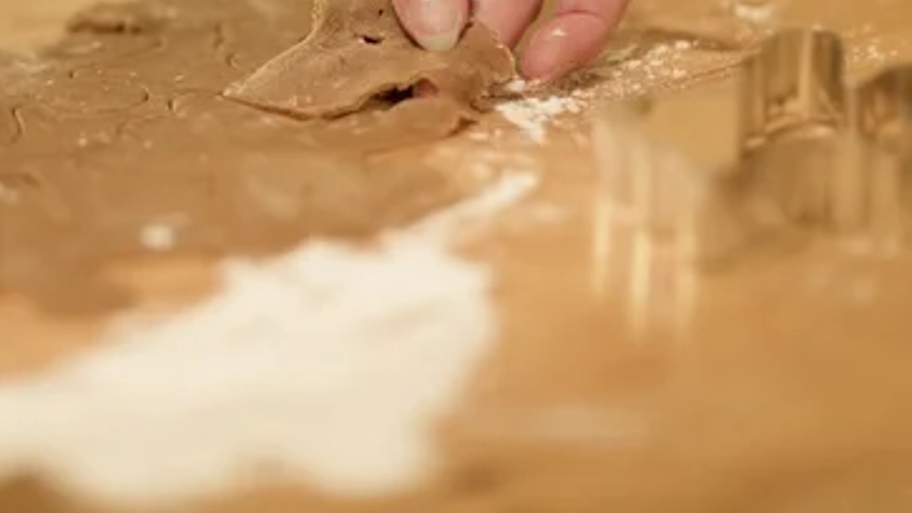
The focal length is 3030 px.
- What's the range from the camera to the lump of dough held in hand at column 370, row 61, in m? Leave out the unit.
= 0.812
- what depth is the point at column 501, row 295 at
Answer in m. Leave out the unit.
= 0.735
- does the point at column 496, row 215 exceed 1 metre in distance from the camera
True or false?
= false
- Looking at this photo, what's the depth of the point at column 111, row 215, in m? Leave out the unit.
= 0.772
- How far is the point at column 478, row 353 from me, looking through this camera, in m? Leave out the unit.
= 0.715
